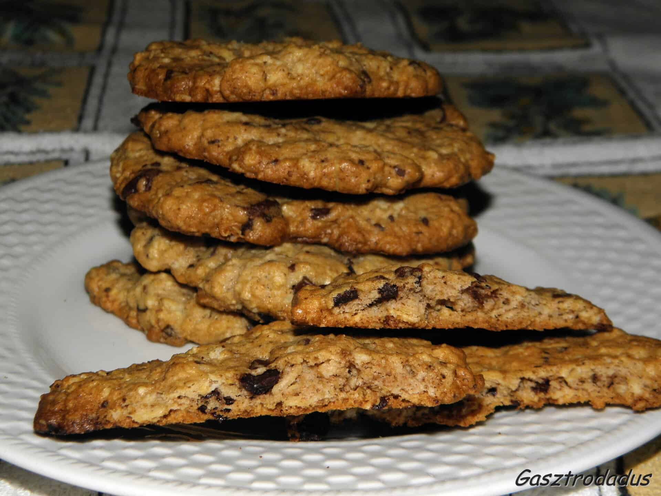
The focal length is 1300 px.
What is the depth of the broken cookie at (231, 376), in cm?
29.9
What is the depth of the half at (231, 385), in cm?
29.9
